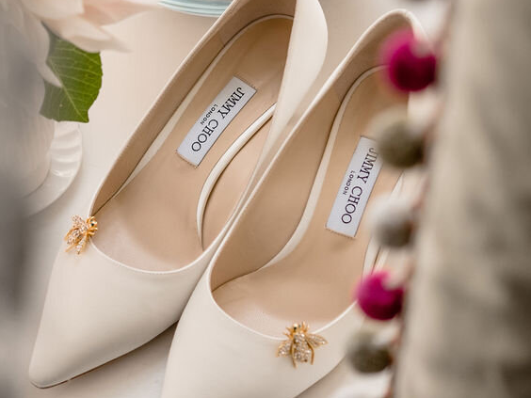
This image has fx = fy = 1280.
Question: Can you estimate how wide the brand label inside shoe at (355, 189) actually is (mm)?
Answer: 15mm

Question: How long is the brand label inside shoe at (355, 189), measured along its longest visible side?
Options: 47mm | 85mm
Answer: 47mm

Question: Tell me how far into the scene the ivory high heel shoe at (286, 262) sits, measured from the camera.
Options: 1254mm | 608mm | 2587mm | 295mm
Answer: 608mm

